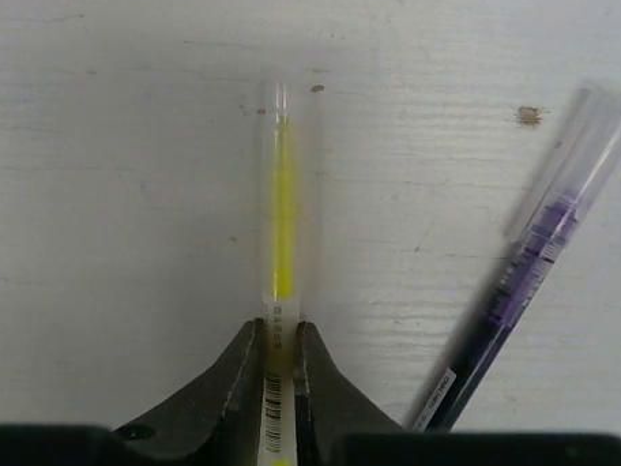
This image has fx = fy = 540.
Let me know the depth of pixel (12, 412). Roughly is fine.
about 15 centimetres
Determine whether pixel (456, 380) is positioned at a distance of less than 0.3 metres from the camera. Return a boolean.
true
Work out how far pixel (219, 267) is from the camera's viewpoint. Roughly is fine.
about 15 centimetres
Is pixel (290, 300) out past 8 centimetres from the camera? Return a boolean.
true
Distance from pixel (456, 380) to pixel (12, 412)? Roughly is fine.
about 13 centimetres
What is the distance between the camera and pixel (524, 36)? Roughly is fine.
about 14 centimetres
